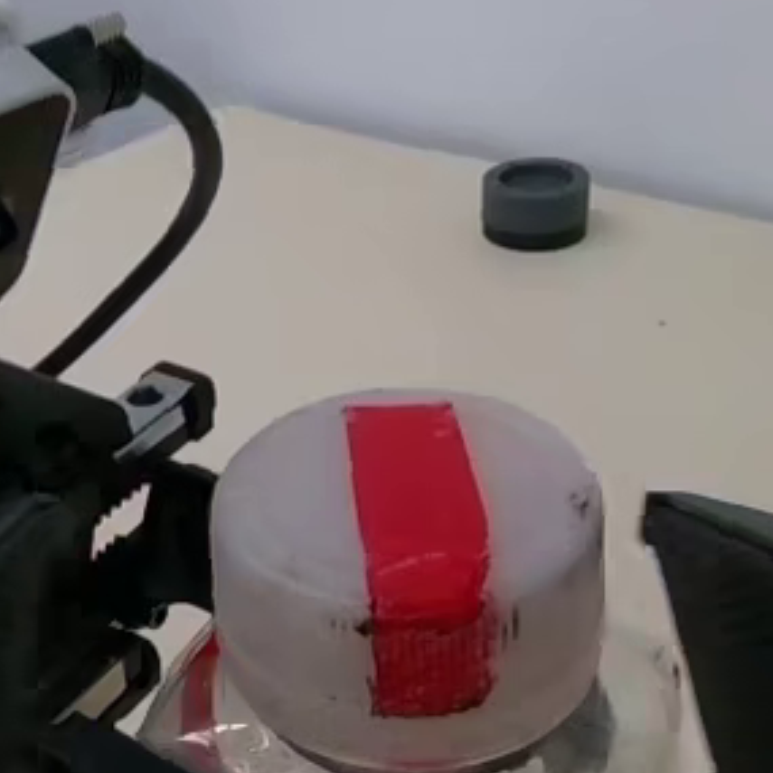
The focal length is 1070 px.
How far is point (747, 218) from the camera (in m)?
0.621
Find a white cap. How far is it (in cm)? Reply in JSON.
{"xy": [408, 538], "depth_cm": 10.3}
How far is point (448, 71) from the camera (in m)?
0.716
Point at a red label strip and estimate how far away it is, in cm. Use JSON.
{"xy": [413, 481], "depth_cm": 11.0}
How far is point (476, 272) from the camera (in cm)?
60.7
